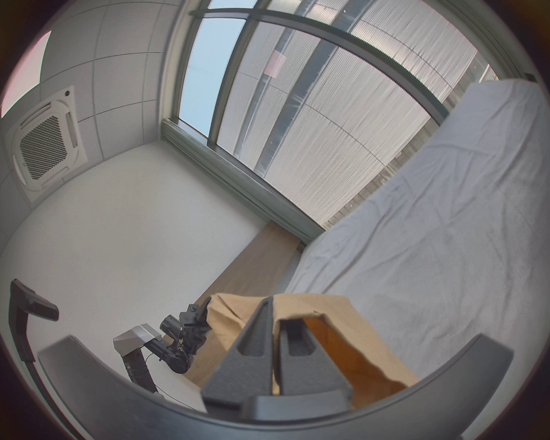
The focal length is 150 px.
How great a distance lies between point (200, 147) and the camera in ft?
4.828

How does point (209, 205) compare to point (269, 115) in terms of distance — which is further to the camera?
point (209, 205)

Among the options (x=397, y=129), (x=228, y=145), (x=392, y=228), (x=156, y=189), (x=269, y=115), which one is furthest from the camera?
(x=228, y=145)

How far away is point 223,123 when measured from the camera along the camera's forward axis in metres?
1.441

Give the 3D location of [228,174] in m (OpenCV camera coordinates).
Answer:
(-0.485, -0.480, 1.484)

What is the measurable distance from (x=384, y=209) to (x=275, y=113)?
44.73 inches

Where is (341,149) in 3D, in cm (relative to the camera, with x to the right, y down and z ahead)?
(52.0, -54.8, 102.6)

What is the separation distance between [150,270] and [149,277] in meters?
0.052

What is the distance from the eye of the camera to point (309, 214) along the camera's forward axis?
1.485 meters

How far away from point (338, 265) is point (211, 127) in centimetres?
183.6

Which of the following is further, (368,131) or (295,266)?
(295,266)

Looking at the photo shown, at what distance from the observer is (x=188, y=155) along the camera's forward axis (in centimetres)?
163.6

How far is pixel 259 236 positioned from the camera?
1.419m

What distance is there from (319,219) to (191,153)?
1.672 metres

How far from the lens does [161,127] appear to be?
158.9 cm

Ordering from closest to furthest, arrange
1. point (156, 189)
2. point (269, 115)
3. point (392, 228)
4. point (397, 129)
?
point (392, 228) < point (397, 129) < point (269, 115) < point (156, 189)

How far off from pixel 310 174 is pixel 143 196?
1.663 m

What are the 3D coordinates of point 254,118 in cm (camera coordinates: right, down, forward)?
(-19.1, -96.6, 123.9)

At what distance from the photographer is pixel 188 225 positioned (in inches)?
48.72

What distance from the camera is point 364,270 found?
525mm

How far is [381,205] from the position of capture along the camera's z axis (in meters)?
0.731

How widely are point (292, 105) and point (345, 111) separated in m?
0.419

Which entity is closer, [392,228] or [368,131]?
[392,228]
